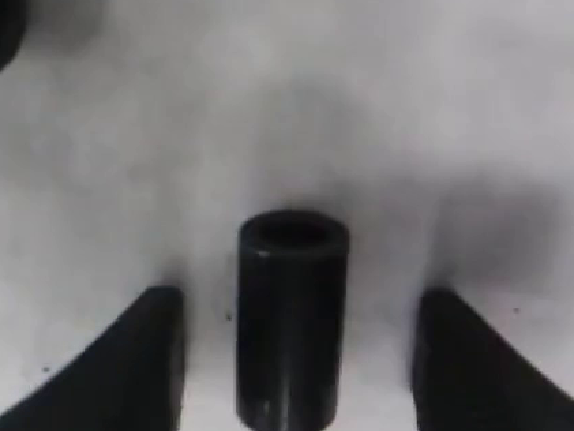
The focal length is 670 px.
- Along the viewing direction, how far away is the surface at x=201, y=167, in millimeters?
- 113 millimeters.
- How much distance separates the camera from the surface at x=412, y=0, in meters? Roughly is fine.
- 0.10 meters.
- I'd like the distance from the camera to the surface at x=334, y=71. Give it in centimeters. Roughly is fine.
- 11 centimeters.
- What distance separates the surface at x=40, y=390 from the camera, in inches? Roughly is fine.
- 3 inches.
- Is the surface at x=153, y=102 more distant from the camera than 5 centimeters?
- Yep.
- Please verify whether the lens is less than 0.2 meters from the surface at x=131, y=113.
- Yep.
